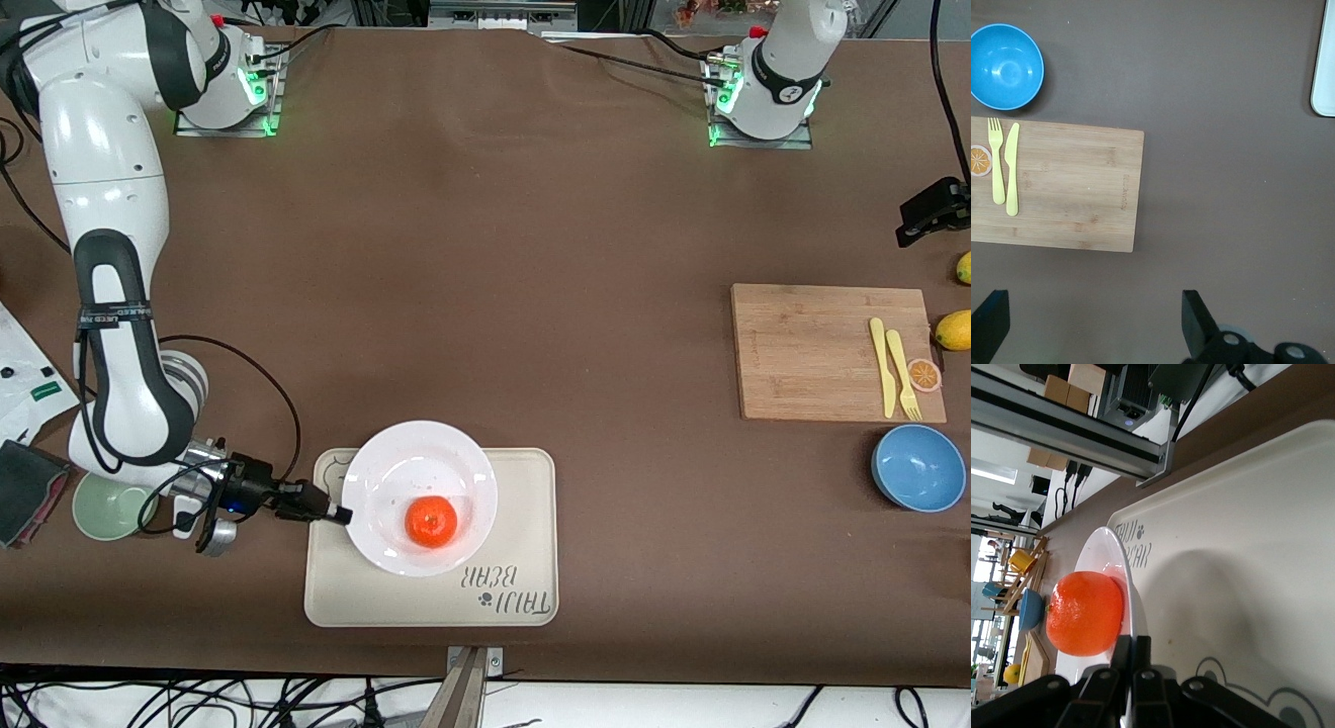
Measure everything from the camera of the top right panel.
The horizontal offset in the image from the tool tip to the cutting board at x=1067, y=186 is 8.0 cm left.
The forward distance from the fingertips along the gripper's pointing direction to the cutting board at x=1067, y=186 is 39.4 cm.
